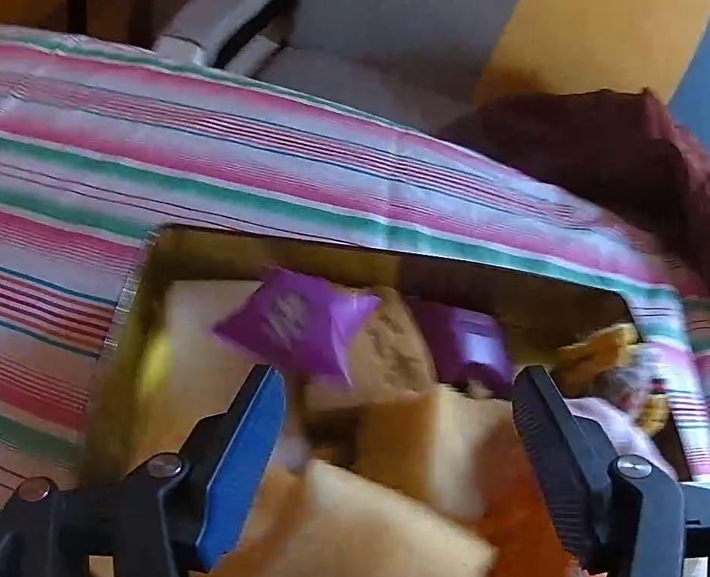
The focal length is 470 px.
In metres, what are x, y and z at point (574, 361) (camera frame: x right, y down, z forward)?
(0.119, 0.042, 0.237)

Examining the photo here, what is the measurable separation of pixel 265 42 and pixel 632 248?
2.497 feet

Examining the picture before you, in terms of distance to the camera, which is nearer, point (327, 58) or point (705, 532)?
point (705, 532)

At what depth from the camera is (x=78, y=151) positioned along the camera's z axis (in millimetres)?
280

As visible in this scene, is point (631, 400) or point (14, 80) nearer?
point (631, 400)

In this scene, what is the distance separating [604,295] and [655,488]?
0.223 metres

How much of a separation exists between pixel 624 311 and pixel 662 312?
12.1cm

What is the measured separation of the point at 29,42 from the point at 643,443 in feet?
1.860

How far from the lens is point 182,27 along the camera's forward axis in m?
0.441

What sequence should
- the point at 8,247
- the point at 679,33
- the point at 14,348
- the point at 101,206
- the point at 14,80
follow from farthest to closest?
the point at 679,33 > the point at 14,80 > the point at 101,206 > the point at 8,247 > the point at 14,348

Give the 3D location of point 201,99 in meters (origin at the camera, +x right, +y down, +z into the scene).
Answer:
(-0.126, -0.149, 0.344)

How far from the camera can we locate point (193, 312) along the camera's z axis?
216 millimetres

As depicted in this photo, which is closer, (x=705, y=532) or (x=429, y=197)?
(x=705, y=532)

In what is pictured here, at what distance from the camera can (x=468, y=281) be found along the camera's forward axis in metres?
0.250

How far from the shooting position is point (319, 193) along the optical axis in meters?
0.315

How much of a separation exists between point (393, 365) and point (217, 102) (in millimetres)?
258

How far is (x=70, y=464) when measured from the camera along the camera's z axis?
7.02 inches

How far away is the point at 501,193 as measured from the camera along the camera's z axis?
369mm

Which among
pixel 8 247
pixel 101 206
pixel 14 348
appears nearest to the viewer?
pixel 14 348

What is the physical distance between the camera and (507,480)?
0.156 m

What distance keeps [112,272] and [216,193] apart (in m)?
0.088

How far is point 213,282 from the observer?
8.93 inches

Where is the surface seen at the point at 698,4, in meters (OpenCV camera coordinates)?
(0.671, -0.553, 0.618)
